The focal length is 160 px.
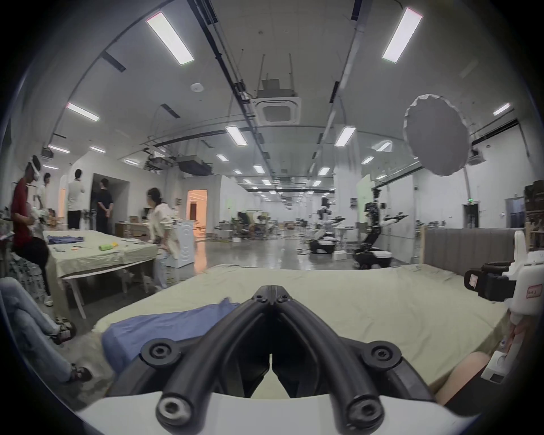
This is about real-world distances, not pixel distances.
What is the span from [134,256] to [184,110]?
6640mm

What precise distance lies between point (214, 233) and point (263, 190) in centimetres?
353.9

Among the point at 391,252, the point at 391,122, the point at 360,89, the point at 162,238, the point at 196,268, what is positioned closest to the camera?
the point at 162,238

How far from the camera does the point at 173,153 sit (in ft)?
21.424

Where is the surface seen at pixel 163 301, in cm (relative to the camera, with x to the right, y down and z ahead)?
(-50.5, 38.7, 57.6)

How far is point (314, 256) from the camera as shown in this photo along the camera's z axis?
13.290 feet

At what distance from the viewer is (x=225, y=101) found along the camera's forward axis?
4.817 m

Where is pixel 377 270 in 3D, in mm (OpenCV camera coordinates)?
(895, 440, 1135)

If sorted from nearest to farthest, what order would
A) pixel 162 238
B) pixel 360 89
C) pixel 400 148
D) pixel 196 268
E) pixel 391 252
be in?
pixel 162 238, pixel 196 268, pixel 391 252, pixel 360 89, pixel 400 148

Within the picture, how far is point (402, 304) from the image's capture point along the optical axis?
0.526 metres

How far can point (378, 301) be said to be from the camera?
2.000 feet

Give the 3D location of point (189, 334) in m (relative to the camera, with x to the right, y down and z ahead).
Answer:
(-0.268, 0.379, 0.391)

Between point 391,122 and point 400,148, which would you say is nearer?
point 391,122

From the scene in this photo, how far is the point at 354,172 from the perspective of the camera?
6.124 meters

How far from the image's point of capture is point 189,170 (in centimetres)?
683.7

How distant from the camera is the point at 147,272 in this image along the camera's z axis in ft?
4.409

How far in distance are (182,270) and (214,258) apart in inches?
42.67

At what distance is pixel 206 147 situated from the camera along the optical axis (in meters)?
8.257

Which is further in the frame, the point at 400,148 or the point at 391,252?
the point at 400,148

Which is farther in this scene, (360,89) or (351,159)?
(351,159)

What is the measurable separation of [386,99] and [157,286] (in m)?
7.745

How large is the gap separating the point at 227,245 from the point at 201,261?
2.528m

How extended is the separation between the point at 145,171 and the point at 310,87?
7.754 m
